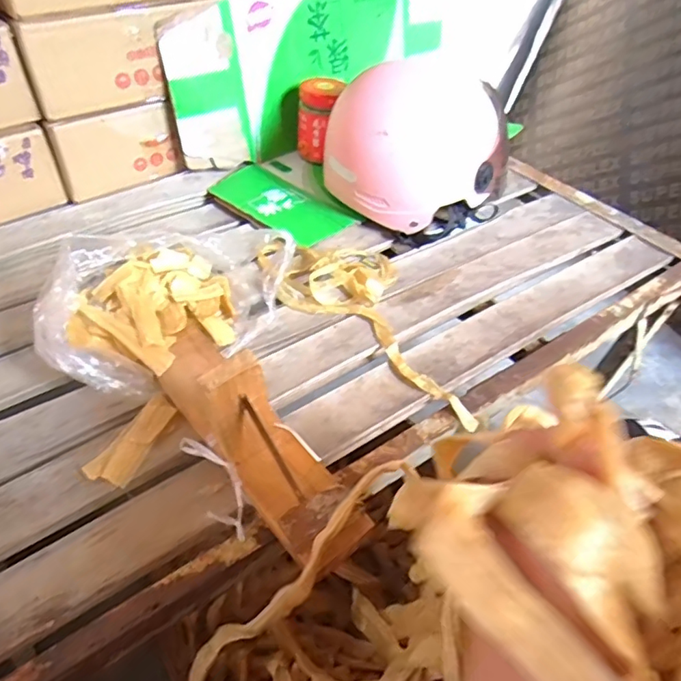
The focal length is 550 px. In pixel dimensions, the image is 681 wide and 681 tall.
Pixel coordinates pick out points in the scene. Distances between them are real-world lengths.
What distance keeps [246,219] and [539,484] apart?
58.7 centimetres

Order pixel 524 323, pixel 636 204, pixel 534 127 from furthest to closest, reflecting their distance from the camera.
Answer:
pixel 534 127, pixel 636 204, pixel 524 323

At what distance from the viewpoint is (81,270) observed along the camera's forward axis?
55.2cm

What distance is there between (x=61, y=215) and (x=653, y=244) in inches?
31.03

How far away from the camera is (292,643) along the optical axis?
19.59 inches

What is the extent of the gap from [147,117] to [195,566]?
1.892 feet

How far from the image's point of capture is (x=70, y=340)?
505mm

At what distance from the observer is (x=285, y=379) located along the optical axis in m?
0.528

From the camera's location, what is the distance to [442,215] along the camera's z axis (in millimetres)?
712

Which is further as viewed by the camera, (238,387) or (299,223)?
(299,223)

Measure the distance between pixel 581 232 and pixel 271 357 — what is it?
1.540 ft

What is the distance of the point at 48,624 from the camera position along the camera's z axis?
1.234 ft

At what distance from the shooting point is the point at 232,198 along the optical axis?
0.737m

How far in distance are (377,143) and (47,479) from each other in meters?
0.491

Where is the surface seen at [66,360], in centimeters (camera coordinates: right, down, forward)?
(-23.6, 1.7, 47.1)

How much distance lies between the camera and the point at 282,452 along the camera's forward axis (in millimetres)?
442

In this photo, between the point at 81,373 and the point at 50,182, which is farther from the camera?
the point at 50,182

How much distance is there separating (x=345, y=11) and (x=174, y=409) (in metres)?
0.688

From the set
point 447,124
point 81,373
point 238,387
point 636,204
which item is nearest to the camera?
point 238,387

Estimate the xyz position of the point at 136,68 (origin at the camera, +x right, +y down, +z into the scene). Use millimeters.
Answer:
(-253, -338, 679)

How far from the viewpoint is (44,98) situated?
64.3cm

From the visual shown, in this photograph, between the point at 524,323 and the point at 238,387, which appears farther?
the point at 524,323

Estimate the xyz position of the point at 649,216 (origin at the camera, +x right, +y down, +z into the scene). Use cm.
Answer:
(73.7, -29.6, 130.5)
